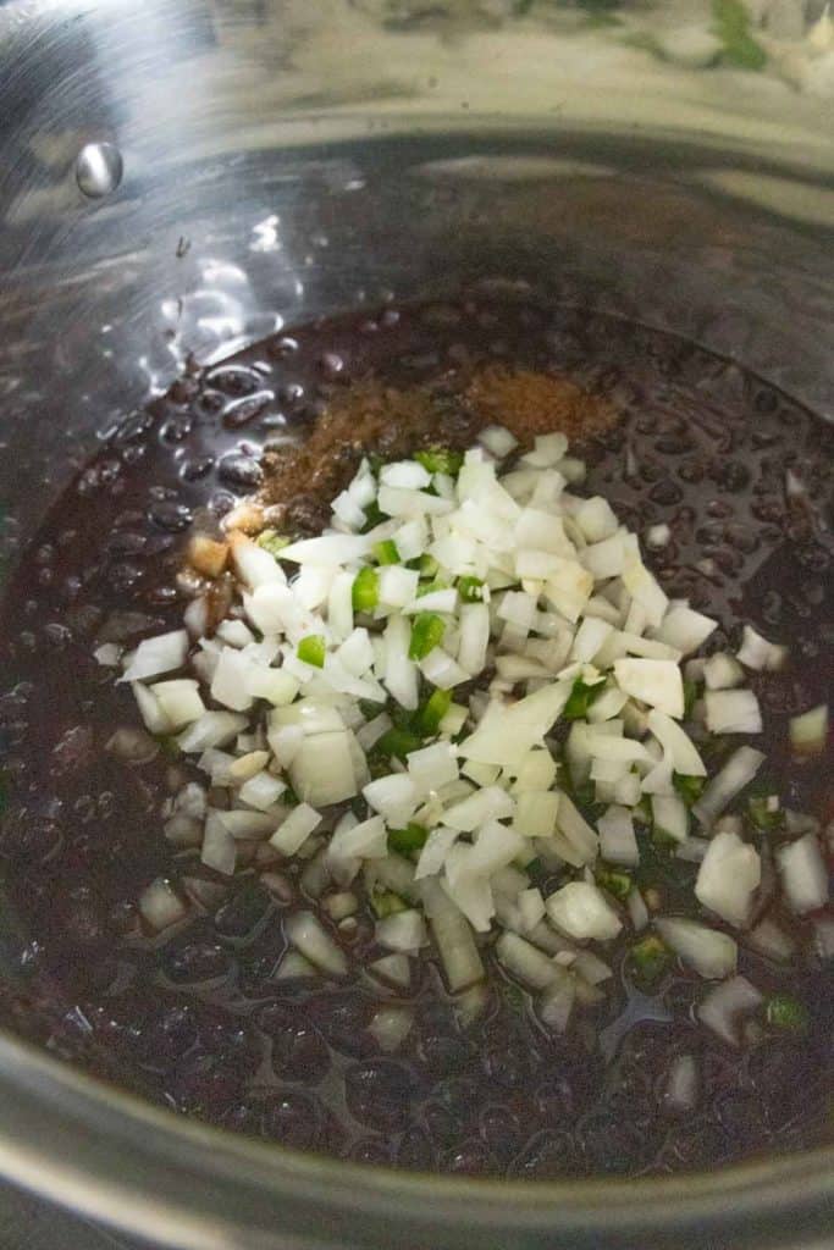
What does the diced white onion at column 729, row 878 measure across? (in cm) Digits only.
1.4
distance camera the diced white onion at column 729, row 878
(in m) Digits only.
0.388
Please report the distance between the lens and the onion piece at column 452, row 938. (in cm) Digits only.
38.1
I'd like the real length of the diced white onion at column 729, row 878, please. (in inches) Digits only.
0.8
